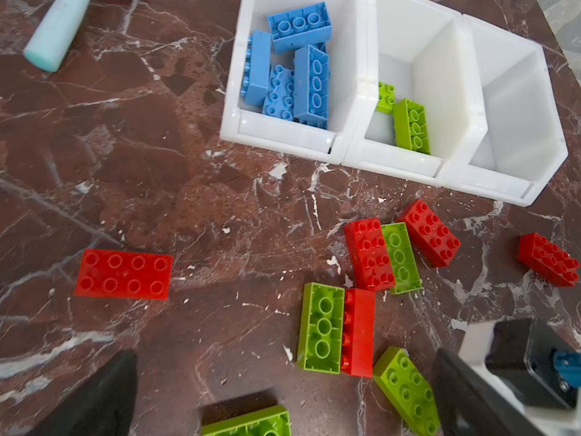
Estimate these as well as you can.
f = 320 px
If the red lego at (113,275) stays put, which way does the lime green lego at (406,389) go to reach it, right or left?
left
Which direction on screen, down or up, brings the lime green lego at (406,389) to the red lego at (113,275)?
up
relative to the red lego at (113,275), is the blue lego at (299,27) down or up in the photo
up
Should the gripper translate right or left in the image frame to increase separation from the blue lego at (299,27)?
left
